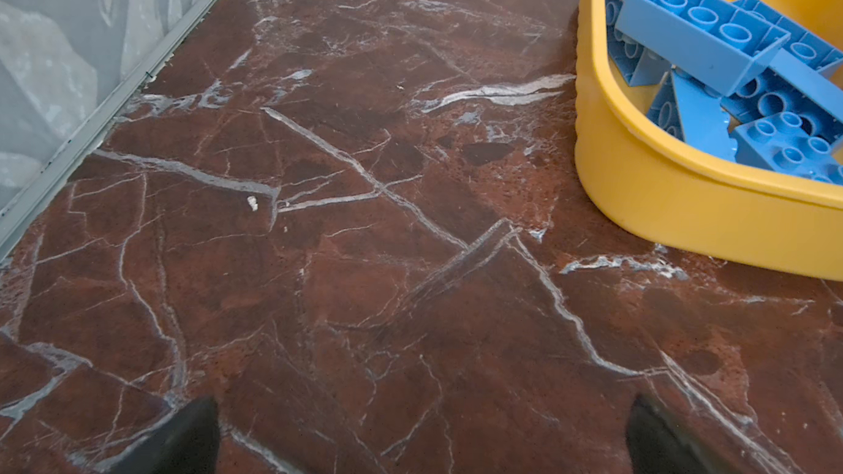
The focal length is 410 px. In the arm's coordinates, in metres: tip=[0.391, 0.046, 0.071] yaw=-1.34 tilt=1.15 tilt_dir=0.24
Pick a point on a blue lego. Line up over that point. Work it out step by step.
Blue lego: pixel (712, 38)
Going straight down, the gripper lands at: (420, 464)
Offset right in the picture ≈ 0.129 m
Offset up in the picture ≈ 0.140 m
Picture right, in the arm's axes = (cos(yaw), sin(yaw)) = (cos(-1.34), sin(-1.34)) = (0.229, -0.973)
Picture up, in the arm's axes = (-sin(yaw), cos(yaw)) = (0.973, 0.229)
Move = offset right * picture right + offset up * picture up = 0.129 * (0.229, -0.973) + 0.140 * (0.973, 0.229) = (0.166, -0.093) m
New position = tip + move = (0.391, 0.046) + (0.166, -0.093) = (0.557, -0.047) m
Length of the move = sqrt(0.166^2 + (-0.093)^2) = 0.190 m
Lined up already (within 0.02 m)? 0.190 >= 0.02, so no
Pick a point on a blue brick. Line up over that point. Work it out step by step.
Blue brick: pixel (806, 45)
Going straight down, the gripper lands at: (420, 464)
Offset right in the picture ≈ 0.222 m
Offset up in the picture ≈ 0.186 m
Picture right, in the arm's axes = (cos(yaw), sin(yaw)) = (cos(-1.34), sin(-1.34)) = (0.229, -0.973)
Picture up, in the arm's axes = (-sin(yaw), cos(yaw)) = (0.973, 0.229)
Move = offset right * picture right + offset up * picture up = 0.222 * (0.229, -0.973) + 0.186 * (0.973, 0.229) = (0.232, -0.173) m
New position = tip + move = (0.391, 0.046) + (0.232, -0.173) = (0.623, -0.127) m
Length of the move = sqrt(0.232^2 + (-0.173)^2) = 0.289 m
Lined up already (within 0.02 m)? 0.289 >= 0.02, so no
